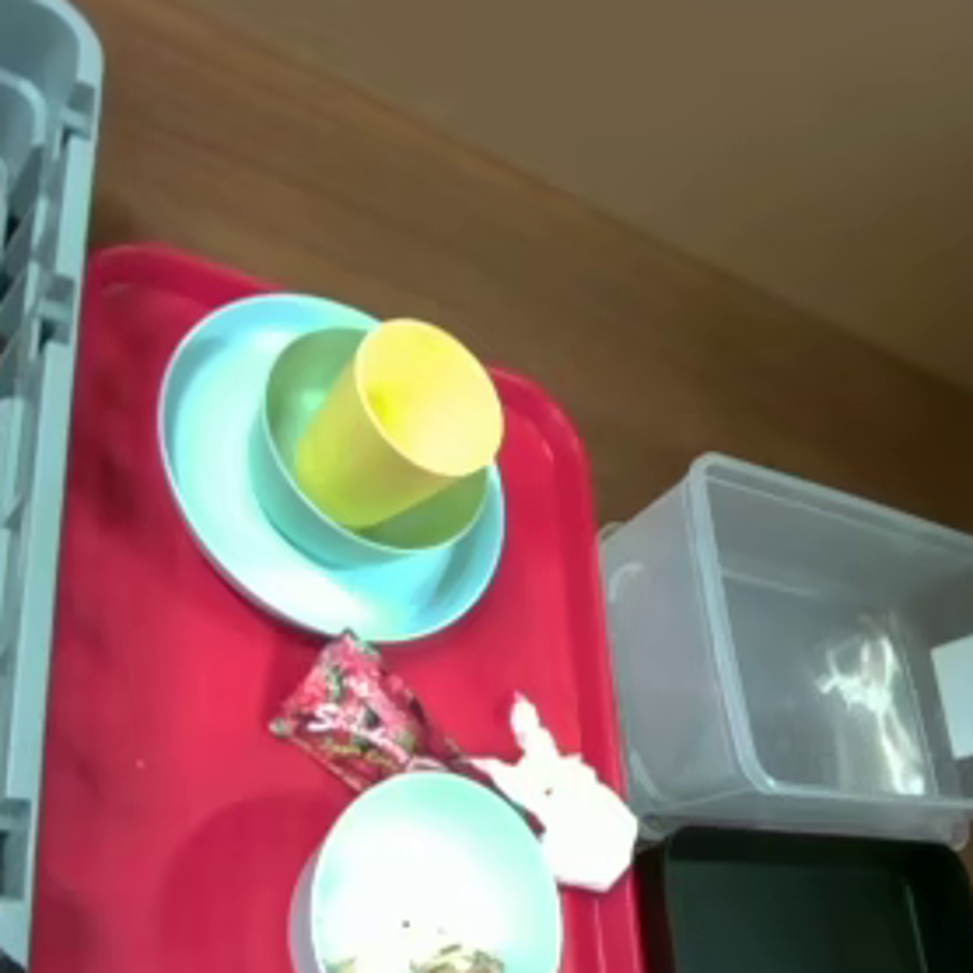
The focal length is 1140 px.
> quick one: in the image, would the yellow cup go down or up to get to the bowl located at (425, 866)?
down
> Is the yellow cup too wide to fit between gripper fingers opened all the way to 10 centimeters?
no
